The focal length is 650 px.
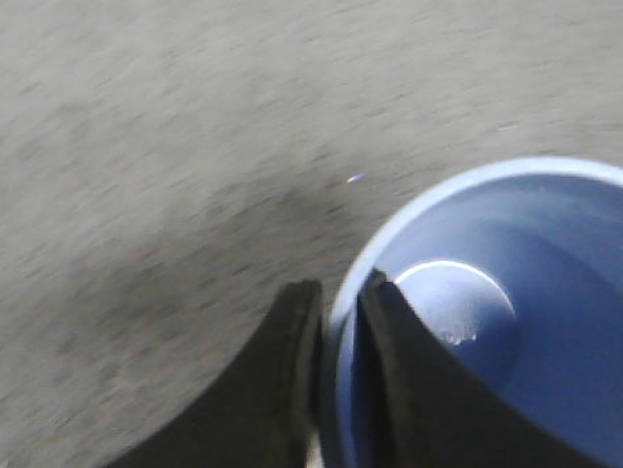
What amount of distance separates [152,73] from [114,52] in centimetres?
1.7

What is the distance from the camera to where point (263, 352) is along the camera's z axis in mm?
94

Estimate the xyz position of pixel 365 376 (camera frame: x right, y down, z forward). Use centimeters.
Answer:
(0.9, 2.3, 10.6)

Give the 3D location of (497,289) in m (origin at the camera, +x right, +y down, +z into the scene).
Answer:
(0.054, 0.016, 0.190)

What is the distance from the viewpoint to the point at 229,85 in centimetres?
27.5

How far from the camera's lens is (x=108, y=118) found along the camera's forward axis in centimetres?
26.3

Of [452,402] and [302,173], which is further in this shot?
[302,173]

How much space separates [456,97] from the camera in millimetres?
294

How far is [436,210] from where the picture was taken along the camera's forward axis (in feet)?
0.463

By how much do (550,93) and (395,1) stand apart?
86mm

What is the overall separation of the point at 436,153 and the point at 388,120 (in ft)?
0.086

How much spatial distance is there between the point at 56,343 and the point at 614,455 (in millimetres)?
185

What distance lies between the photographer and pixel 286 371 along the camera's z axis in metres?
0.088

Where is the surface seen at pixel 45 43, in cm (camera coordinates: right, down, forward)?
(-10.7, -7.7, 26.4)

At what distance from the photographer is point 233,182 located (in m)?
0.267

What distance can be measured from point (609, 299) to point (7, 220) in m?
0.207

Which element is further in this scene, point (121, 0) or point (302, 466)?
point (121, 0)

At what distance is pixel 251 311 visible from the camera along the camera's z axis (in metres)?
0.259

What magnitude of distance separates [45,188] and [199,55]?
0.082 metres

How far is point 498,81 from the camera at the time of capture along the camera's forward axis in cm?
30.0

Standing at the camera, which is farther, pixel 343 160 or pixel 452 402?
pixel 343 160
